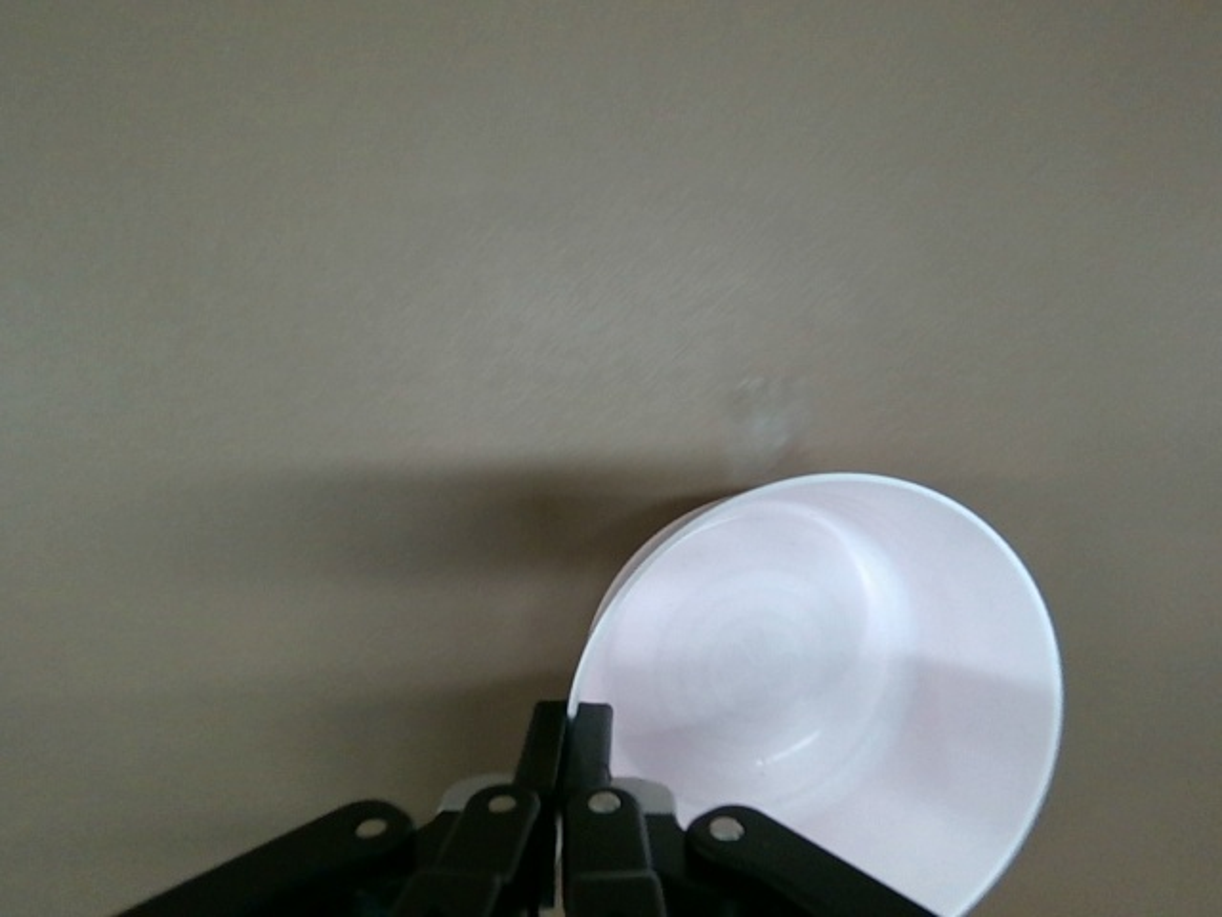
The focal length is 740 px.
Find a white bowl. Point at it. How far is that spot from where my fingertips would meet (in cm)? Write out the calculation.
Where the fingertips would meet: at (570, 746), depth ≈ 16.4 cm
White bowl: at (825, 650), depth ≈ 20.6 cm
Forward = object depth - fingertip depth = 20.6 - 16.4 = 4.2 cm
Right of the fingertips ≈ 6.8 cm
Down from the fingertips ≈ -1.1 cm
Total distance = sqrt(forward^2 + right^2 + down^2) = sqrt(4.2^2 + 6.8^2 + (-1.1)^2) = 8.1 cm
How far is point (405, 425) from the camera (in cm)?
20.4
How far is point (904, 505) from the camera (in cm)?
16.7
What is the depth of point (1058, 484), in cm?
21.0
